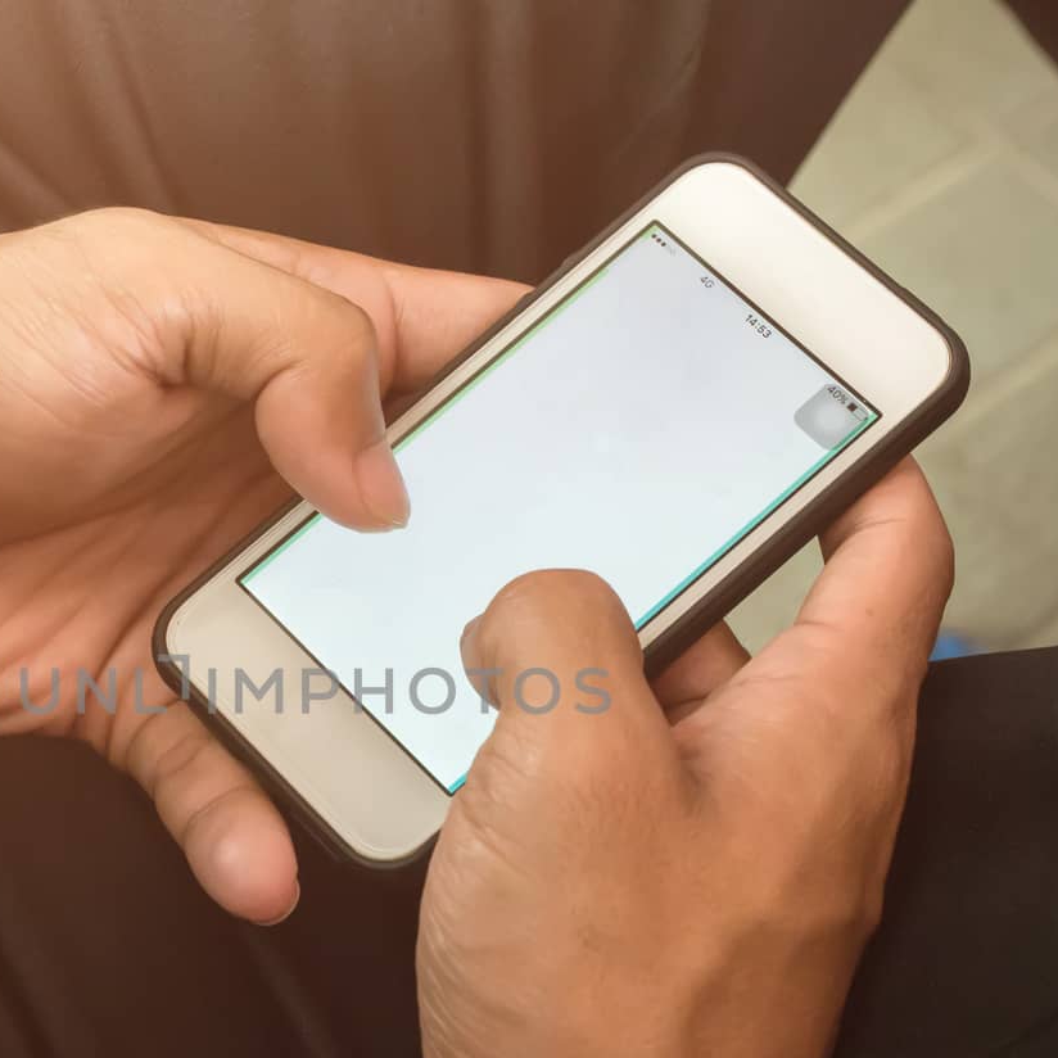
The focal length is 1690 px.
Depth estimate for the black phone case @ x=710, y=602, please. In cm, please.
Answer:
Depth: 27 cm.
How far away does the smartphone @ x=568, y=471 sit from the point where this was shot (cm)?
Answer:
Somewhere near 28 cm.
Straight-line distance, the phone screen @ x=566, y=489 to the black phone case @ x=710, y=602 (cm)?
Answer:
Roughly 3 cm.
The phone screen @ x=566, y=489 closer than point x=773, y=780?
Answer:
No.
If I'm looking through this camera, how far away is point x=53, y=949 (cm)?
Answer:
25 cm or so.
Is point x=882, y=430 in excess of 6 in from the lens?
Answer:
Yes.
